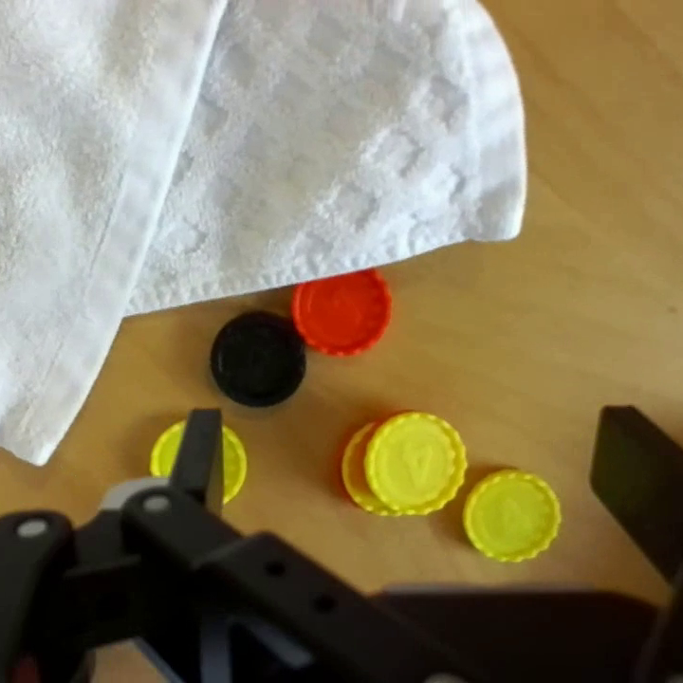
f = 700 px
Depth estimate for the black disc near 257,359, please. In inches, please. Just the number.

8.9

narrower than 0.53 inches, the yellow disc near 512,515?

Nope.

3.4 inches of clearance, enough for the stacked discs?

Yep.

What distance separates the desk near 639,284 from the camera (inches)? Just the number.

8.8

